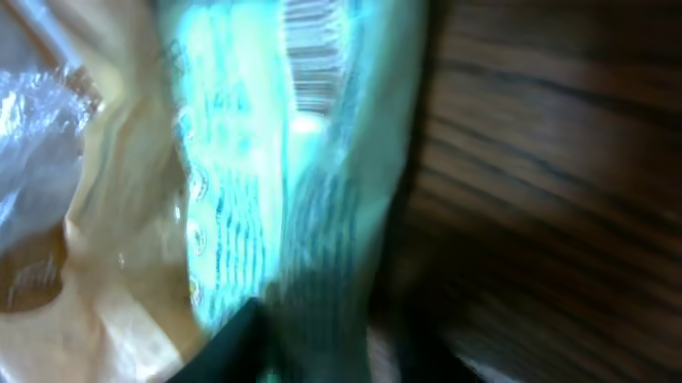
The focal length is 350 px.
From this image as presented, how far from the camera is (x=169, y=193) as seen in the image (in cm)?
11.2

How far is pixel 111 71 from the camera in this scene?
0.308 feet

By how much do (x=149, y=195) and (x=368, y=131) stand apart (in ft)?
0.265

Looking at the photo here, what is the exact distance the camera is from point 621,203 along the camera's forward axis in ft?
0.198

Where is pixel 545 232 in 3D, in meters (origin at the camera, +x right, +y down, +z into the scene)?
(0.042, 0.009, 0.069)

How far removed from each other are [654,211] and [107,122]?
127mm

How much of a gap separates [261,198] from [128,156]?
0.049m

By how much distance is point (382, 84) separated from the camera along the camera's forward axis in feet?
0.217

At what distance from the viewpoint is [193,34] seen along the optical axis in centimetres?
8.7

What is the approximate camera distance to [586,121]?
61mm

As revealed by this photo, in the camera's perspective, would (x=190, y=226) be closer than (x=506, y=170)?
No

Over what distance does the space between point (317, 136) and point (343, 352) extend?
0.049 metres

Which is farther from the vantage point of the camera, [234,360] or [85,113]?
[85,113]

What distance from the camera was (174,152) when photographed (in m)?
0.107

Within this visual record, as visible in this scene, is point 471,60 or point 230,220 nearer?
point 471,60

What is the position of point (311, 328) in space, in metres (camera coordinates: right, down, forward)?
(-0.006, 0.031, 0.077)

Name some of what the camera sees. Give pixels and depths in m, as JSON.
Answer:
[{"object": "barcode", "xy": [314, 53], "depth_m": 0.068}, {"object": "teal packet", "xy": [278, 160], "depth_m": 0.080}]

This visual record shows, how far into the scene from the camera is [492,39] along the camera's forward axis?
0.215ft
